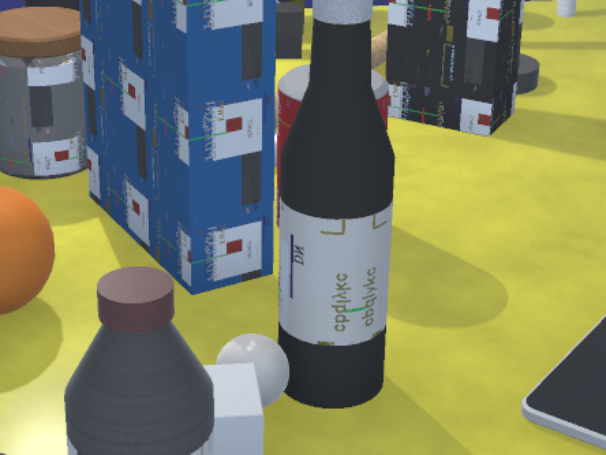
- The jar seen at (33, 92) to the box seen at (180, 101), how far?
- About 20.7 cm.
- The surface at (427, 70) to the surface at (541, 32), how far?
- About 29.2 cm.
- The surface at (217, 327) to the surface at (490, 30), how far?
- About 37.8 cm.
- The surface at (187, 403) to the surface at (229, 435), how far?
- About 12.5 cm.
- Depth of the jar seen at (33, 92) minus depth of the box seen at (180, 101)?
- About 16.5 cm.
- Is the surface at (187, 403) further away from the camera than the surface at (283, 372)? Return a boolean.
- False
- Identify whichever of the surface at (541, 32) and the surface at (490, 30) lies farther from the camera.
- The surface at (541, 32).
